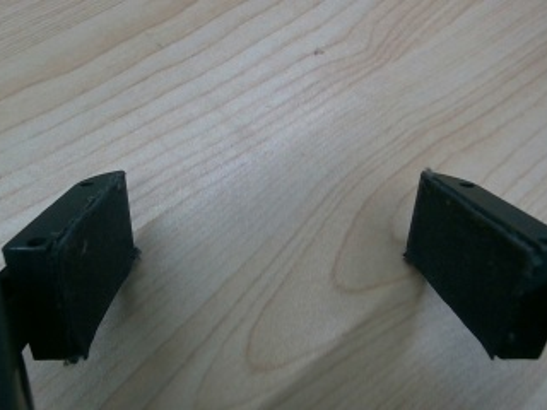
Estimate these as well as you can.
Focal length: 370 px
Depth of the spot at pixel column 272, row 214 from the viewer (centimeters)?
Around 13 centimeters
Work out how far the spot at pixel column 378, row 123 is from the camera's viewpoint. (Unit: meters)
Around 0.14 meters
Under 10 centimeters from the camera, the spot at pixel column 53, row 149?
No
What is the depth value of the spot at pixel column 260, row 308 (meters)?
Around 0.12 meters
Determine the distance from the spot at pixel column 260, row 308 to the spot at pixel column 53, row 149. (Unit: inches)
Around 4 inches
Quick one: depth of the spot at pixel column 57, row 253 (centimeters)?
Around 6 centimeters
